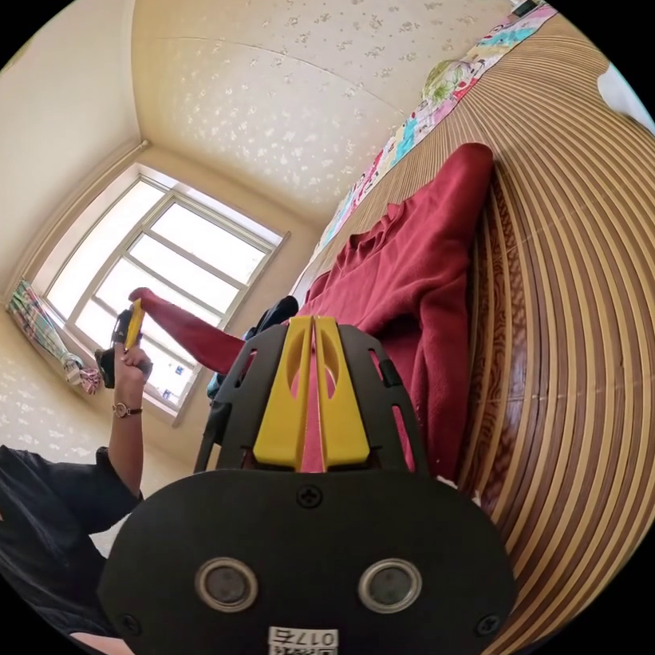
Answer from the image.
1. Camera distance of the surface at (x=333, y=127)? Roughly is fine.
108 cm
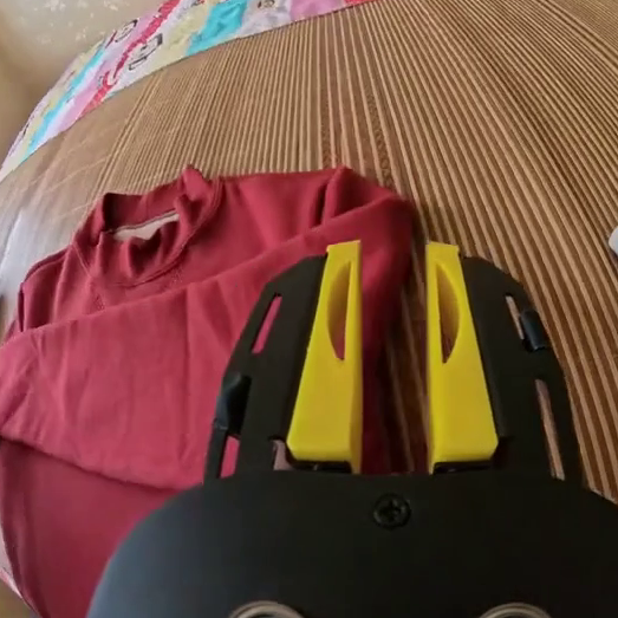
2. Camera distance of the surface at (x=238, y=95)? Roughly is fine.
36 cm
